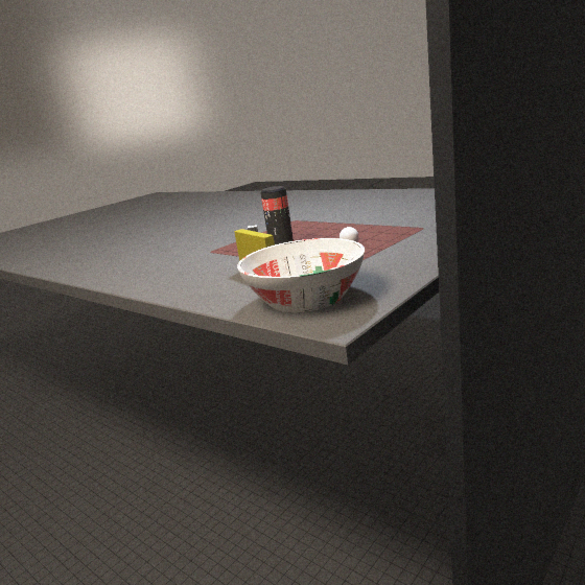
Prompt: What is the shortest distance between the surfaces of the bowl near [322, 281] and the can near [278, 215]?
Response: 18cm

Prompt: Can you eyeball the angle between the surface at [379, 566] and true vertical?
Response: 90°

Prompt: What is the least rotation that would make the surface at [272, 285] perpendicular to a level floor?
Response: 20°

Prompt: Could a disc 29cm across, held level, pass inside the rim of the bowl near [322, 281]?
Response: no

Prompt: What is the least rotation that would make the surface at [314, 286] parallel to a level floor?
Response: 65°

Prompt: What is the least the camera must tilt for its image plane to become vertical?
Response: 20°

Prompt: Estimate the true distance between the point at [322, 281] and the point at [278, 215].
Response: 37cm

